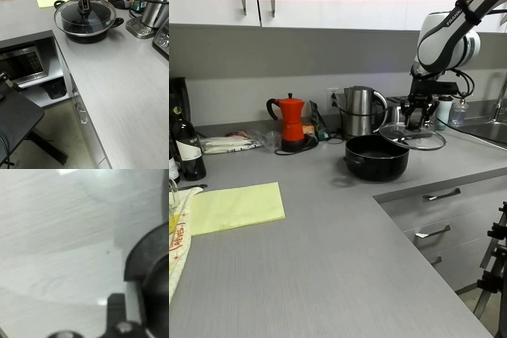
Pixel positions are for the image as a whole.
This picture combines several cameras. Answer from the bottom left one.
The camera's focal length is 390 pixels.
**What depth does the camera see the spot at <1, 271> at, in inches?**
14.8

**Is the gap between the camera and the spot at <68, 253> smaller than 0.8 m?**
yes

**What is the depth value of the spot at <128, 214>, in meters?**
0.342

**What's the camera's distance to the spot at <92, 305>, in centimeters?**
39.1

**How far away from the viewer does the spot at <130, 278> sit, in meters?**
0.159

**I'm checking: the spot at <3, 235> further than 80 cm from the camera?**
no

